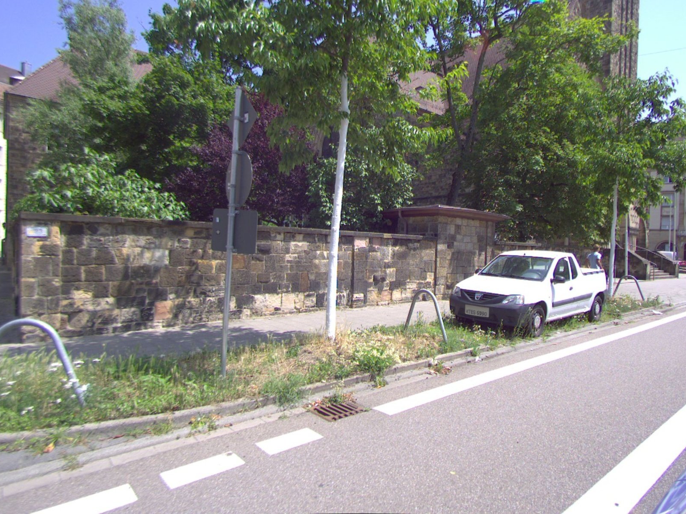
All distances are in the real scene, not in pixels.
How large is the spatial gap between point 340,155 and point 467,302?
3.89 meters

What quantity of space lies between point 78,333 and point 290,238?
4062mm

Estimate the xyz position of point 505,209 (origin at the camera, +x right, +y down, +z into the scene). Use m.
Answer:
(5.90, -1.67, 15.19)

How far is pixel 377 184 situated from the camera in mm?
13242

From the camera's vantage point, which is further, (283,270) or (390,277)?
(390,277)

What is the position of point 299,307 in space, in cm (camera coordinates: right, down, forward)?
(-93, 105, 927)

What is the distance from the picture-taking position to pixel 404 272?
36.8 feet

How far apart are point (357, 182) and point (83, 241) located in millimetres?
9384

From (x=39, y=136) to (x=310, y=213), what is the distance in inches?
633

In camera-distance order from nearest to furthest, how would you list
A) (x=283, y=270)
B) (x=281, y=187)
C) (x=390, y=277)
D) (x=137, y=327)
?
(x=137, y=327), (x=283, y=270), (x=390, y=277), (x=281, y=187)

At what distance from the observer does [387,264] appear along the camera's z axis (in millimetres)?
10884

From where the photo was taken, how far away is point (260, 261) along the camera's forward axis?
8686mm

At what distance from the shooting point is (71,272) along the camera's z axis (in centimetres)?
672

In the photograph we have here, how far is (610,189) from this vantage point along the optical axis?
1162 cm

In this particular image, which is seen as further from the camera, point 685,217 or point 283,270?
point 685,217

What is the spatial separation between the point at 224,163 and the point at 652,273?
84.2 ft

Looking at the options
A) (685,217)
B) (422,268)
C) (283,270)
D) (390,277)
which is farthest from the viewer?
(685,217)

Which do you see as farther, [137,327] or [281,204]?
[281,204]

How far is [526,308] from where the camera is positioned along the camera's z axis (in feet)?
24.3

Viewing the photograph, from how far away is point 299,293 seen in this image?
365 inches

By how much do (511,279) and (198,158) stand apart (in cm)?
1116

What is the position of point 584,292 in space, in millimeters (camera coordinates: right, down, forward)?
(5084, 728, 8765)

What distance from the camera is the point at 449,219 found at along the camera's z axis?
12.4 metres
